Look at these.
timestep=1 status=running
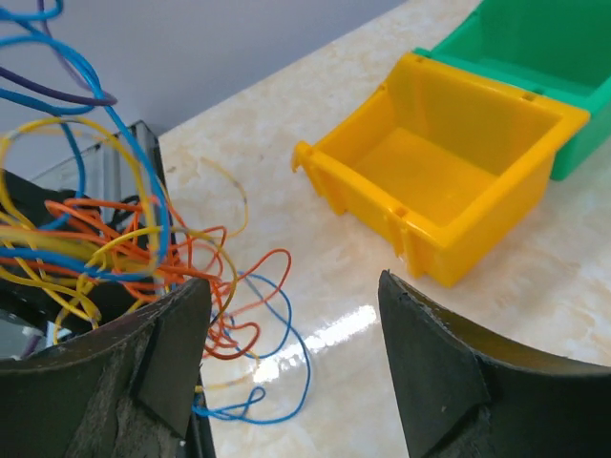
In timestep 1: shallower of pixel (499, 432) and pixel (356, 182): pixel (499, 432)
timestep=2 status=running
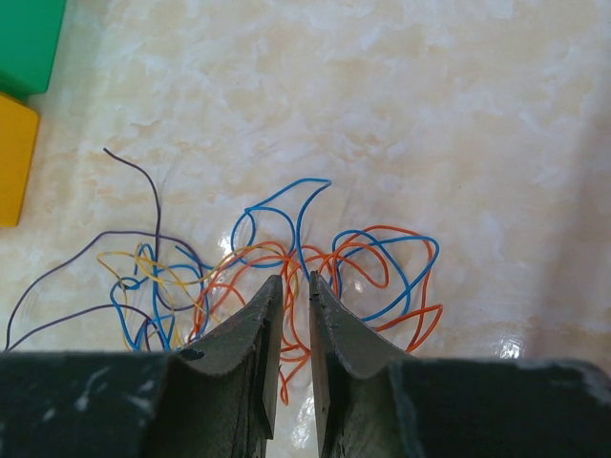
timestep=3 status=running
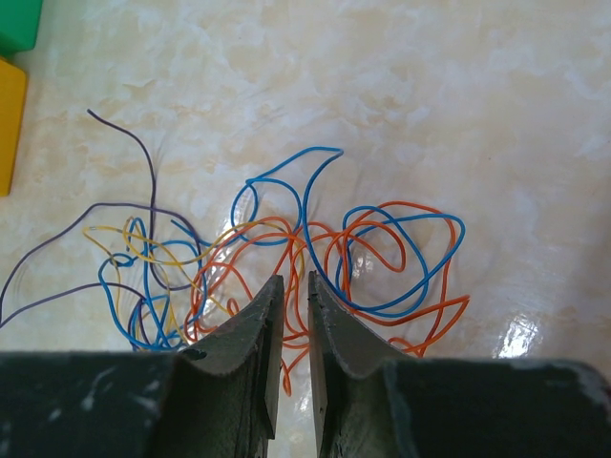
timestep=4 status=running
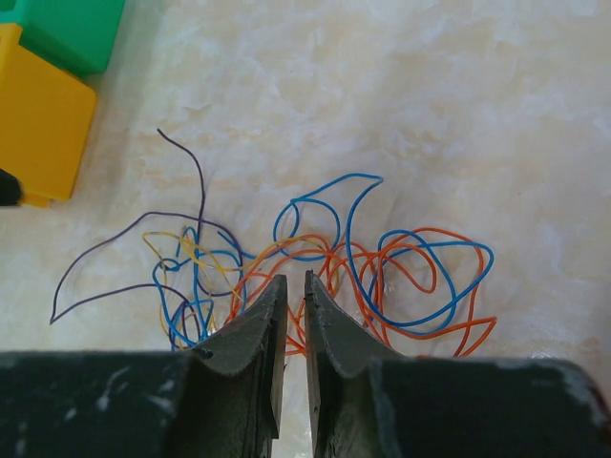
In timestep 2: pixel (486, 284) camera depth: 0.21 meters
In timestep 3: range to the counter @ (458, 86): 0.20 meters
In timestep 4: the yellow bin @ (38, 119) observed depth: 0.28 meters
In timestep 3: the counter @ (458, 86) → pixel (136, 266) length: 0.23 meters
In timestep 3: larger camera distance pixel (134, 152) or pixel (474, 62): pixel (134, 152)
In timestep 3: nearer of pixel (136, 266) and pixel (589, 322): pixel (589, 322)
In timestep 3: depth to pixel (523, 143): 0.19 meters
